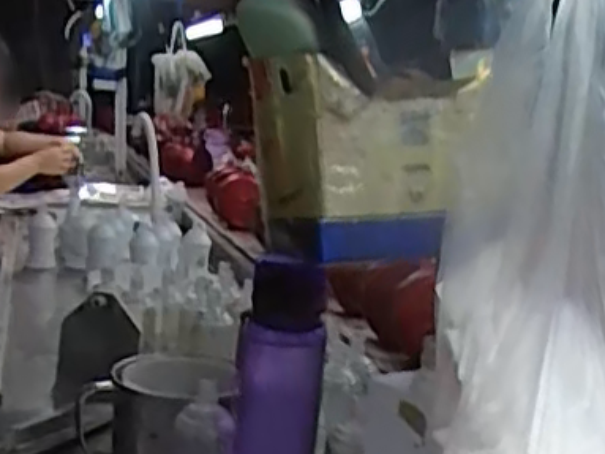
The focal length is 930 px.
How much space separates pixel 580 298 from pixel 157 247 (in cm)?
123.0

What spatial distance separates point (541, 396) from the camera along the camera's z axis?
49.9cm

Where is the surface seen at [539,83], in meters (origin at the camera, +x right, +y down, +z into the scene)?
(0.132, -0.080, 0.518)

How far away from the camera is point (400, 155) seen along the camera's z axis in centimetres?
59.9

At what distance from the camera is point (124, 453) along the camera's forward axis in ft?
2.899

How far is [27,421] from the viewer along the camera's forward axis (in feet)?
2.869

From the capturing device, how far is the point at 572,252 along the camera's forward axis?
521 mm

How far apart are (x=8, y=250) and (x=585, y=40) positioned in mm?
1841

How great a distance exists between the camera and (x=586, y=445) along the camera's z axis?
1.743ft

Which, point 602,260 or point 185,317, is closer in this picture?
point 602,260

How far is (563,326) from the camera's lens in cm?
52.0

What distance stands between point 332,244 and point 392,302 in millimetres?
654

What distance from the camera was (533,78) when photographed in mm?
517

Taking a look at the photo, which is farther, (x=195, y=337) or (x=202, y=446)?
(x=195, y=337)

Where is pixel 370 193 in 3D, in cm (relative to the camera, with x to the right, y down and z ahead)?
(4.5, -2.2, 61.4)

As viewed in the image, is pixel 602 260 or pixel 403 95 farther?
pixel 403 95

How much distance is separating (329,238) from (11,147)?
227.6 centimetres

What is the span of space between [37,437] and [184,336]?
0.966 ft

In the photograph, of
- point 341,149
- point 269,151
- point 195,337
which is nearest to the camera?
point 341,149

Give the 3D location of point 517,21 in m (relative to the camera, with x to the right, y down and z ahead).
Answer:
(0.123, -0.117, 0.529)

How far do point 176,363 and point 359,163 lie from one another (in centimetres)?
43.2

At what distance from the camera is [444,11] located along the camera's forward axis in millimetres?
681

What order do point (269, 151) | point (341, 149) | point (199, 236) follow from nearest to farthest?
point (341, 149) < point (269, 151) < point (199, 236)
